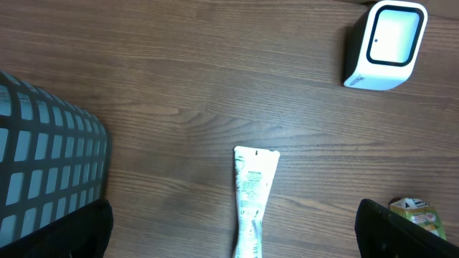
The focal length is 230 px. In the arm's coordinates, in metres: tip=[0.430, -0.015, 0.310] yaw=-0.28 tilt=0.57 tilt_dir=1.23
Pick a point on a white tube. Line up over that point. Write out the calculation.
White tube: at (255, 160)
Where the gripper would land: (223, 169)
Error right in the picture ≈ 0.054 m
Error up in the picture ≈ 0.015 m
Picture right, in the arm's axes = (cos(yaw), sin(yaw)) = (cos(-0.28), sin(-0.28)) = (0.961, -0.276)
Picture up, in the arm's axes = (-sin(yaw), cos(yaw)) = (0.276, 0.961)
Move = error right × picture right + error up × picture up = 0.054 × (0.961, -0.276) + 0.015 × (0.276, 0.961) = (0.056, 0.000) m
New position = tip + move = (0.430, -0.015) + (0.056, 0.000) = (0.486, -0.015) m
Length of the move = √(0.056² + 0.000²) = 0.056 m
Lined up to begin with (within 0.02 m)? 0.056 ≥ 0.02, so no
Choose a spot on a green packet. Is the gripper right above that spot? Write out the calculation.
Green packet: at (412, 208)
Where the gripper would land: (223, 169)
Error right in the picture ≈ 0.310 m
Error up in the picture ≈ -0.062 m
Picture right, in the arm's axes = (cos(yaw), sin(yaw)) = (cos(-0.28), sin(-0.28)) = (0.961, -0.276)
Picture up, in the arm's axes = (-sin(yaw), cos(yaw)) = (0.276, 0.961)
Move = error right × picture right + error up × picture up = 0.310 × (0.961, -0.276) + (-0.062) × (0.276, 0.961) = (0.281, -0.145) m
New position = tip + move = (0.430, -0.015) + (0.281, -0.145) = (0.711, -0.160) m
Length of the move = √(0.281² + (-0.145)²) = 0.316 m
Lined up (within 0.02 m)? 0.316 ≥ 0.02, so no
